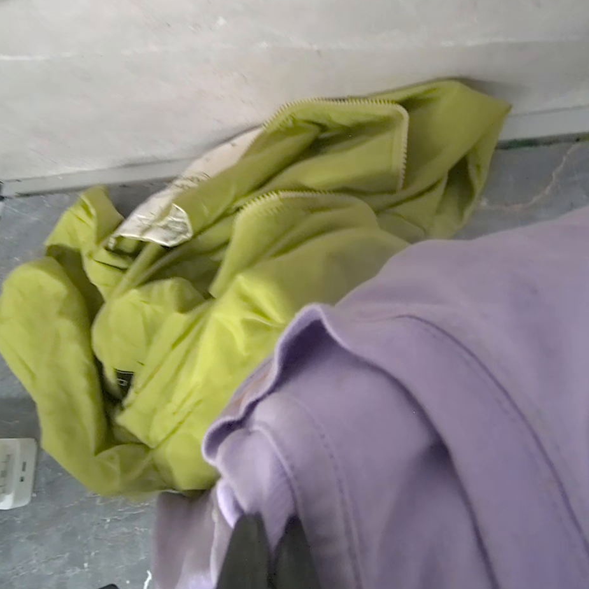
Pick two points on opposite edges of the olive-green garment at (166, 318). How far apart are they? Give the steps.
Actual size ≈ 41.8 cm
Edge pixels: (43, 446), (384, 93)
Size in the image = √((384 − 43)² + (446 − 93)²) = 491 px
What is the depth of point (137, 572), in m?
0.397
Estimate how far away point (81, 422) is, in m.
0.374
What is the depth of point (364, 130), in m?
0.372
